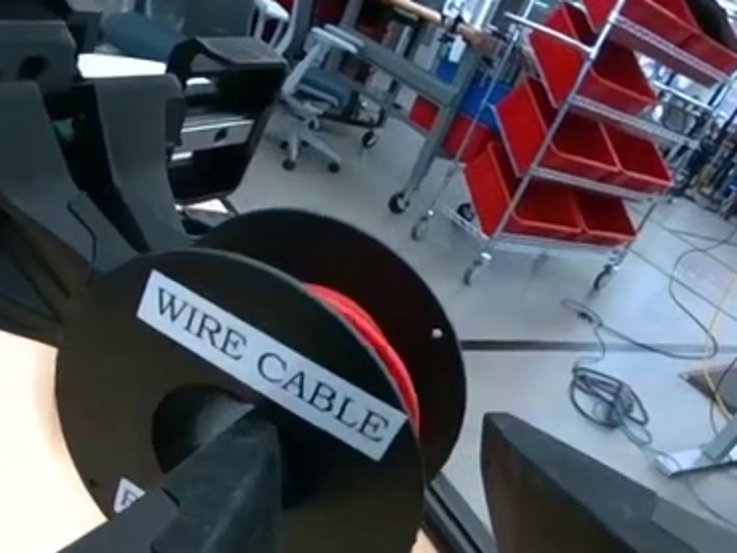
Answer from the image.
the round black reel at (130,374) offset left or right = Left: 4.3 cm.
